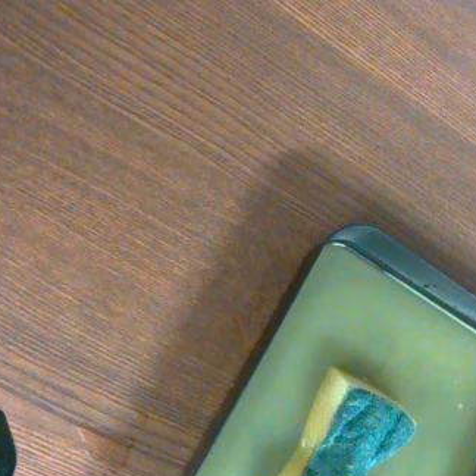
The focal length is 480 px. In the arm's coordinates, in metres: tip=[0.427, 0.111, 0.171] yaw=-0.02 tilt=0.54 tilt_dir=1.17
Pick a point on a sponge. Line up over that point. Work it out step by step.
Sponge: pixel (359, 426)
Spot straight below the gripper: (177, 337)
Error right in the image ≈ 0.100 m
Error up in the image ≈ -0.049 m
Image right, in the arm's axes = (cos(yaw), sin(yaw)) = (cos(-0.02), sin(-0.02)) = (1.000, -0.020)
Image up, in the arm's axes = (-sin(yaw), cos(yaw)) = (0.020, 1.000)
Move = error right × image right + error up × image up = 0.100 × (1.000, -0.020) + (-0.049) × (0.020, 1.000) = (0.099, -0.051) m
Goal = tip + move = (0.427, 0.111) + (0.099, -0.051) = (0.526, 0.060) m
Length of the move = √(0.099² + (-0.051)²) = 0.111 m
Lined up already (within 0.02 m)? 0.111 ≥ 0.02, so no
